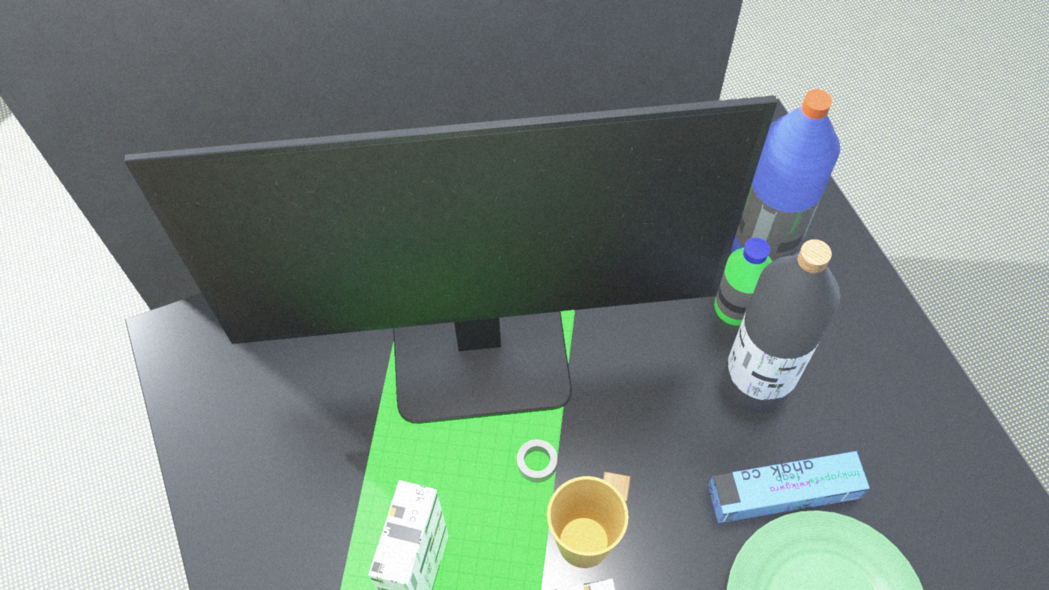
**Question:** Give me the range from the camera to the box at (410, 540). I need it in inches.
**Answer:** about 40.1 in

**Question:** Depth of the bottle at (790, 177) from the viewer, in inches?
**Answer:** about 46.1 in

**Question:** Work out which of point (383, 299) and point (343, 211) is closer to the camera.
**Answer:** point (343, 211)

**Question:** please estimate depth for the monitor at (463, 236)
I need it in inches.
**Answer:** about 41.2 in

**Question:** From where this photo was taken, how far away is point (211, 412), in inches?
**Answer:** about 50.2 in

